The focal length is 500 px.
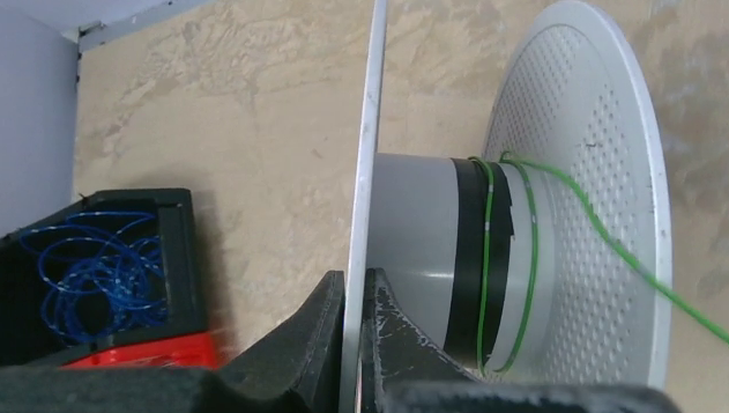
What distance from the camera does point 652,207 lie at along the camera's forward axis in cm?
10.5

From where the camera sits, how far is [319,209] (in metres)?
0.401

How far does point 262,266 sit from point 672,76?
331 millimetres

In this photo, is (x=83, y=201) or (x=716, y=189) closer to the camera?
(x=716, y=189)

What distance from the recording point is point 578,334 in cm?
13.8

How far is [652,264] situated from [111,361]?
0.357 metres

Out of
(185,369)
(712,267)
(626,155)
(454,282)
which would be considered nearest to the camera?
(185,369)

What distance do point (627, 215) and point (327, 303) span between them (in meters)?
0.074

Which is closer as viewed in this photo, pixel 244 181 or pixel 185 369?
pixel 185 369

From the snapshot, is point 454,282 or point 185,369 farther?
point 454,282

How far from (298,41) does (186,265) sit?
0.707ft

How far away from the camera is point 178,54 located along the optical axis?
1.643 feet

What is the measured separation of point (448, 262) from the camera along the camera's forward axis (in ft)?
0.514

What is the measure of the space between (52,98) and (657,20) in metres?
0.612

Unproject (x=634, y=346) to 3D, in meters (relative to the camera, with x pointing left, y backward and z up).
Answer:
(-0.060, -0.108, -0.031)

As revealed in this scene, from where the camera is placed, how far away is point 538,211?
0.162 metres

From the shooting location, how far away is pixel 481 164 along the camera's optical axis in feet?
0.584

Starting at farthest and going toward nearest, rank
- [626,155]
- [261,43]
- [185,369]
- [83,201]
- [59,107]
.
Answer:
[59,107] → [261,43] → [83,201] → [626,155] → [185,369]

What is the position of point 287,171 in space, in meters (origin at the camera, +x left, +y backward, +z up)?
(0.065, -0.421, 0.029)

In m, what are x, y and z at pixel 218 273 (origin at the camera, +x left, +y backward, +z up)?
(0.123, -0.428, -0.057)

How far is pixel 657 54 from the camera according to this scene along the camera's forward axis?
1.055 feet

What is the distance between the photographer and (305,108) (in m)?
0.426

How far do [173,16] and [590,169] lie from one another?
0.497 meters
